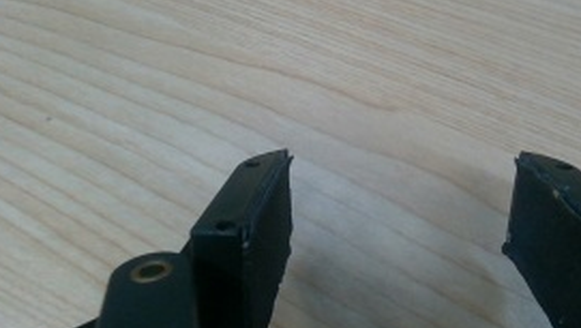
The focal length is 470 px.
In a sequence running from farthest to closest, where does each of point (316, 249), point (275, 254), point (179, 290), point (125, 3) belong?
point (125, 3) > point (316, 249) > point (275, 254) > point (179, 290)

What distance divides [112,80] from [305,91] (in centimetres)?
6.0

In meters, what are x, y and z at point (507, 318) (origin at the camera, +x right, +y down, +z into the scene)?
(0.051, 0.036, 0.103)

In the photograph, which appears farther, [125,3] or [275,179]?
[125,3]

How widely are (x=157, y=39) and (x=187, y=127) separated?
0.129 ft

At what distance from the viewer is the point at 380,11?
0.160m

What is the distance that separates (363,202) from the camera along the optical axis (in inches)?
4.81

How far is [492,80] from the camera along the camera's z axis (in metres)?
0.140

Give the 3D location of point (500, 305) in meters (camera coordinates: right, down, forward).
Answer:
(0.050, 0.034, 0.105)

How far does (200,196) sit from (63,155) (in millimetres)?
42

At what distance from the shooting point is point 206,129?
14.0 centimetres

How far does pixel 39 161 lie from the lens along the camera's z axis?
13.9 cm

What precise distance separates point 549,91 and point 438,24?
43 millimetres

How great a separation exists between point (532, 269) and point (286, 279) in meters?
0.057

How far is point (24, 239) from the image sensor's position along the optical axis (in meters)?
0.127

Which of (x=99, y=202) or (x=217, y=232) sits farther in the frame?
(x=99, y=202)

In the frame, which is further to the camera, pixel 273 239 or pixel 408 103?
pixel 408 103

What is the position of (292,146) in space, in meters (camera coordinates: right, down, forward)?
(0.001, -0.005, 0.134)

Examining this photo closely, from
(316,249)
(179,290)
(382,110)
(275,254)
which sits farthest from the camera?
(382,110)

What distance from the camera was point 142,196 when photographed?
0.130 meters

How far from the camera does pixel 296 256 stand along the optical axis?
0.383 feet

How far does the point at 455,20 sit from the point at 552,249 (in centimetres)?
10.3

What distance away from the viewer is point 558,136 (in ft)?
0.416
